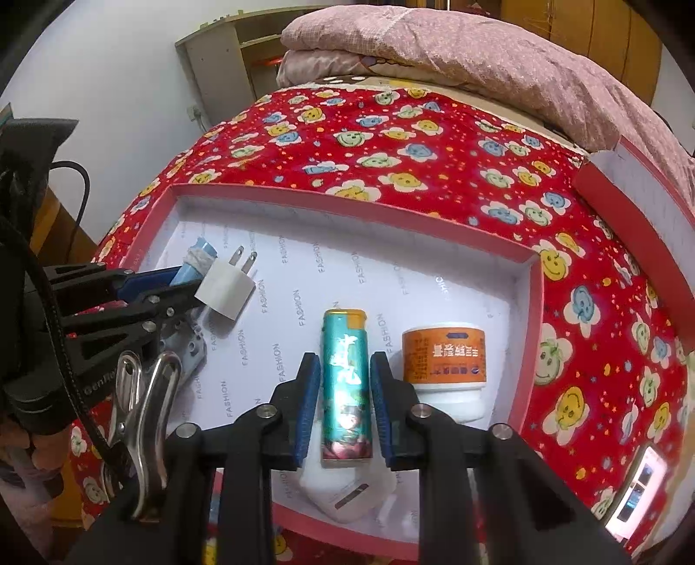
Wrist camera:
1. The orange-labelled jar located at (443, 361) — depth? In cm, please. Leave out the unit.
10.1
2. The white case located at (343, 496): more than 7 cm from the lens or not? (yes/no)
Yes
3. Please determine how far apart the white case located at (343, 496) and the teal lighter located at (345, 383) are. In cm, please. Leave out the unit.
6.0
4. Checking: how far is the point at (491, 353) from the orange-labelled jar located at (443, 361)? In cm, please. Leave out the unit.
5.4
